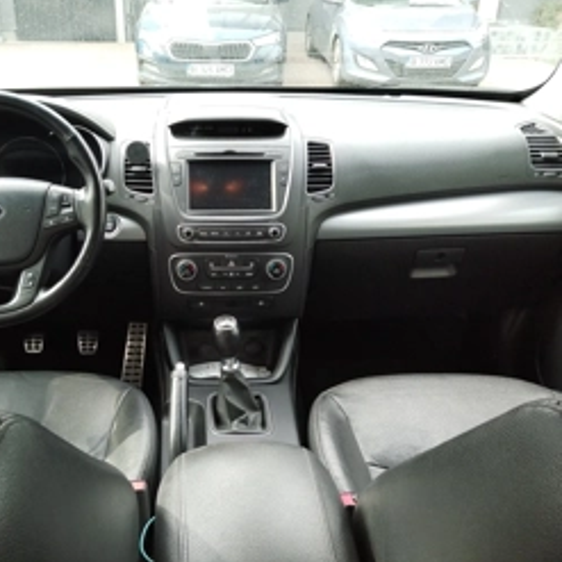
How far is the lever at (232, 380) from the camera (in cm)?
110.5
